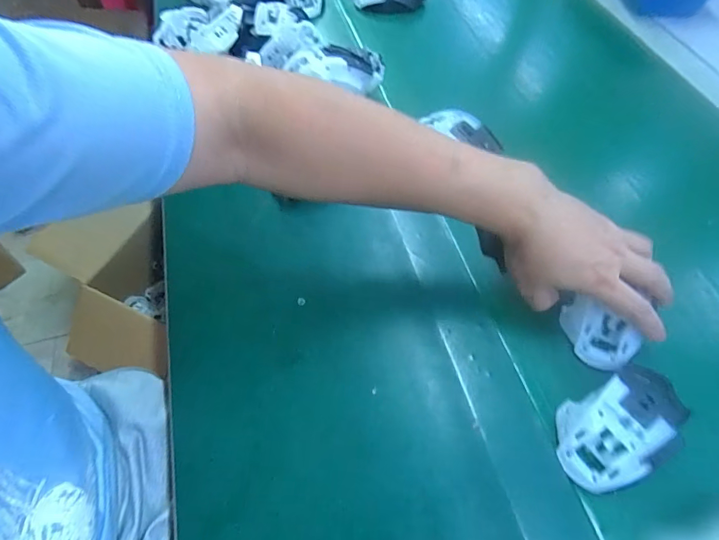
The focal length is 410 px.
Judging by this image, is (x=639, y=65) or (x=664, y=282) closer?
(x=664, y=282)

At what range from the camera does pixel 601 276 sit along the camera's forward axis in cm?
33.2

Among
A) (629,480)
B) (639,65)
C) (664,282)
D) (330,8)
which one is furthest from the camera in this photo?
(639,65)

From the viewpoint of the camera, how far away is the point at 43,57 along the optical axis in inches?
7.72

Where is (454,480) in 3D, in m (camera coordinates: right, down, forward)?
(0.074, 0.165, 0.323)

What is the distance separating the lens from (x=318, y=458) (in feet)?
1.104

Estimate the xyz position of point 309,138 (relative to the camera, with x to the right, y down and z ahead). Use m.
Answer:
(-0.033, -0.087, 0.275)

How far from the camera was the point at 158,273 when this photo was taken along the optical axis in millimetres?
1145

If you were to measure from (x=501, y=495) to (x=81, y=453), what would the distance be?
33.2cm

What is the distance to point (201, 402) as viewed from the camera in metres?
0.358

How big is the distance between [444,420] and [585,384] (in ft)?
0.432

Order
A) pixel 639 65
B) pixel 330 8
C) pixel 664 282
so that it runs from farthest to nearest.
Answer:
pixel 639 65 > pixel 330 8 > pixel 664 282

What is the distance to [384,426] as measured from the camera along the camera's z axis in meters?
0.345

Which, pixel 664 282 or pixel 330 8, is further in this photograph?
pixel 330 8

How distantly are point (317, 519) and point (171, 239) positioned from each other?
29.4 centimetres

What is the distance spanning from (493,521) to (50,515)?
12.86 inches

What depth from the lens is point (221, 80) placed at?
25.9 centimetres

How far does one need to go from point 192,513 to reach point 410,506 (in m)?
0.170

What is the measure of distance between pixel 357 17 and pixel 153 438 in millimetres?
678

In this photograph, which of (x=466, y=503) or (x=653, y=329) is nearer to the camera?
(x=466, y=503)

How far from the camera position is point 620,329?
365mm

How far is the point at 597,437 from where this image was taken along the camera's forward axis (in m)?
0.318

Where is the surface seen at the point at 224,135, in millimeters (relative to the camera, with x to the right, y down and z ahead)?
(-88, -87, 268)
